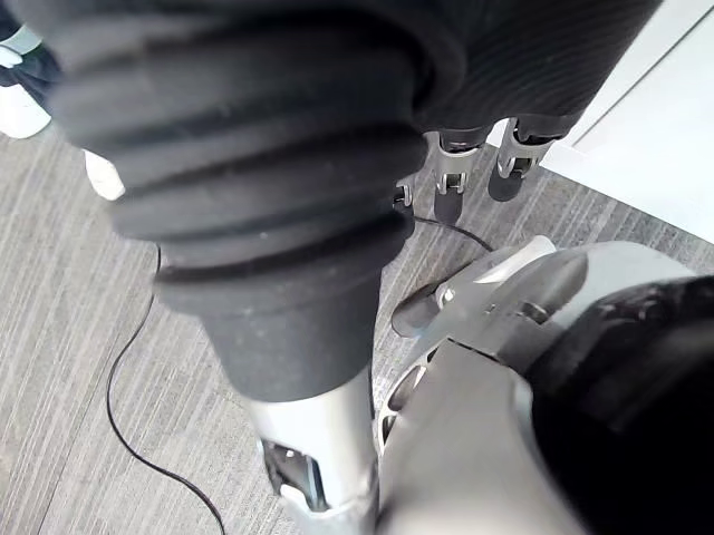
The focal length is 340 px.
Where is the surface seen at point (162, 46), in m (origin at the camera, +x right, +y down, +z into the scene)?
(-0.020, -0.026, 0.036)

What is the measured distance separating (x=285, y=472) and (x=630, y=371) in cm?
8.5

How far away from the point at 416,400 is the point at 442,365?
16mm

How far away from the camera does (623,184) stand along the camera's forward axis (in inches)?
21.54

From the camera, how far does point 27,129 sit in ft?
2.311

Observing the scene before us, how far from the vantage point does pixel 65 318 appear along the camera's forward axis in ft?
2.395

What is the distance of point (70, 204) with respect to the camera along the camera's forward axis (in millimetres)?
708

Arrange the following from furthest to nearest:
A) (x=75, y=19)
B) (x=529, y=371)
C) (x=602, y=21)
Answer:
(x=529, y=371) → (x=602, y=21) → (x=75, y=19)

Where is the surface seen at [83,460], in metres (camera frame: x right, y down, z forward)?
(-0.600, 0.403, 0.754)

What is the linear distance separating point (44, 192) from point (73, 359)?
0.366m

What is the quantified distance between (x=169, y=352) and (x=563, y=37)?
0.787m

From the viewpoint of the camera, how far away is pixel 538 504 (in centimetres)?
7.0

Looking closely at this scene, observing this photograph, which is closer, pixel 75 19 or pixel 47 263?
pixel 75 19

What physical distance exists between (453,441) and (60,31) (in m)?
0.107

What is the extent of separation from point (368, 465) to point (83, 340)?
0.882 meters

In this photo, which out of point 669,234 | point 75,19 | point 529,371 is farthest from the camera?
point 669,234

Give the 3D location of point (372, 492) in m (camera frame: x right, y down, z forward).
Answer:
(0.005, 0.045, 0.072)

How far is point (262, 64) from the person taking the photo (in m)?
0.038

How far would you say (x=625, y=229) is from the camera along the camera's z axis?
1.935ft

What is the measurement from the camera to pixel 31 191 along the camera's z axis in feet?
2.351

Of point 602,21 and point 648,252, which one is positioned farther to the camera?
point 648,252

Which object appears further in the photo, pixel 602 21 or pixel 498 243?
pixel 498 243

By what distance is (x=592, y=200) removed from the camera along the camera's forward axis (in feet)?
1.935
